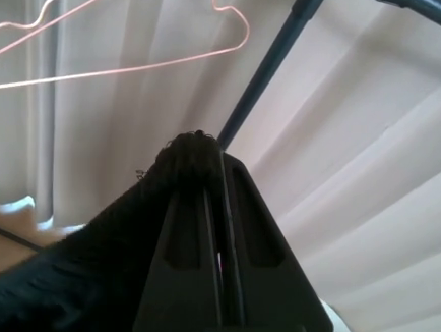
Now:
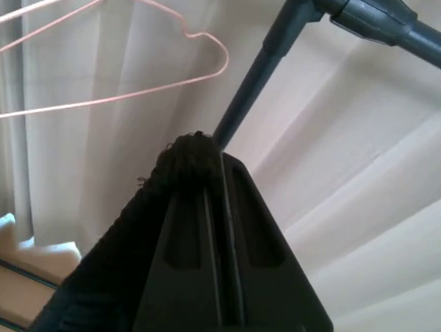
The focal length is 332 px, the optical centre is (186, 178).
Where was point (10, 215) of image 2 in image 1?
[29, 197]
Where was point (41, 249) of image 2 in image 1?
[58, 229]
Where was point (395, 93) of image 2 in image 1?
[404, 68]
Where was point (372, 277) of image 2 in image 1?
[379, 251]
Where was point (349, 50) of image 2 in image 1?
[362, 28]
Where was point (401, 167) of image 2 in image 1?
[409, 139]
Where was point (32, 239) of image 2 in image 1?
[50, 221]
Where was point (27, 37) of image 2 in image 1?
[63, 18]
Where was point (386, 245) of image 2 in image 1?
[393, 218]
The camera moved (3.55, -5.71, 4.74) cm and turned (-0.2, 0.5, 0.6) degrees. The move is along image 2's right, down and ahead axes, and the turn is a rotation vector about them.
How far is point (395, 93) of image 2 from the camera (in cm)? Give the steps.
Same point in image 1: (404, 68)
Lens distortion: small
Corrected for the turn = (404, 68) rotated by (0.2, -0.5, -0.6) degrees = (399, 65)
Shift in y = 65 - 93 = -28 px
Pixels from centre = 65 - 178 = -113 px
Depth = (focal length * move down - pixels from centre * move ahead) / shift = (332 * (-5.71) - (-113) * 4.74) / (-28) = (-1895.72 - (-535.62)) / (-28) = -1360.1 / (-28) = 48.6 cm
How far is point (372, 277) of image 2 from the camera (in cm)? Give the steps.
Same point in image 1: (379, 251)
Lens distortion: small
Corrected for the turn = (379, 251) rotated by (0.2, -0.5, -0.6) degrees = (376, 247)
Shift in y = 247 - 277 = -30 px
Pixels from centre = 247 - 178 = 69 px
Depth = (focal length * move down - pixels from centre * move ahead) / shift = (332 * (-5.71) - 69 * 4.74) / (-30) = (-1895.72 - 327.06) / (-30) = -2222.78 / (-30) = 74.1 cm
